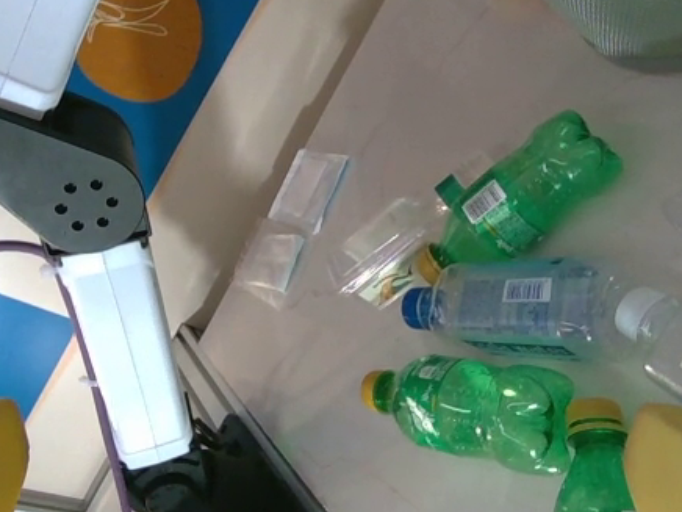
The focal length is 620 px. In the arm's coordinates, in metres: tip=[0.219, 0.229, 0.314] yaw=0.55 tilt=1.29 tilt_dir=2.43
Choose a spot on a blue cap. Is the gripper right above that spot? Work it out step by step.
Blue cap: at (419, 298)
Where the gripper would land: right of the image
Gap right in the image ≈ -0.169 m
Gap up in the image ≈ 0.209 m
Image right, in the arm's axes = (cos(yaw), sin(yaw)) = (cos(0.55), sin(0.55)) = (0.853, 0.523)
Image up, in the arm's axes = (-sin(yaw), cos(yaw)) = (-0.523, 0.853)
Move = gap right × image right + gap up × image up = -0.169 × (0.853, 0.523) + 0.209 × (-0.523, 0.853) = (-0.253, 0.090) m
New position = tip + move = (0.219, 0.229) + (-0.253, 0.090) = (-0.034, 0.319) m
Length of the move = √((-0.253)² + 0.090²) = 0.269 m
Lined up (within 0.02 m)? 0.269 ≥ 0.02, so no
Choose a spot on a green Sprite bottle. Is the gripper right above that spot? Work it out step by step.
Green Sprite bottle: at (520, 199)
Where the gripper would land: right of the image
Gap right in the image ≈ -0.072 m
Gap up in the image ≈ 0.241 m
Image right, in the arm's axes = (cos(yaw), sin(yaw)) = (cos(0.55), sin(0.55)) = (0.853, 0.523)
Image up, in the arm's axes = (-sin(yaw), cos(yaw)) = (-0.523, 0.853)
Move = gap right × image right + gap up × image up = -0.072 × (0.853, 0.523) + 0.241 × (-0.523, 0.853) = (-0.187, 0.168) m
New position = tip + move = (0.219, 0.229) + (-0.187, 0.168) = (0.032, 0.397) m
Length of the move = √((-0.187)² + 0.168²) = 0.251 m
Lined up (within 0.02 m)? 0.251 ≥ 0.02, so no
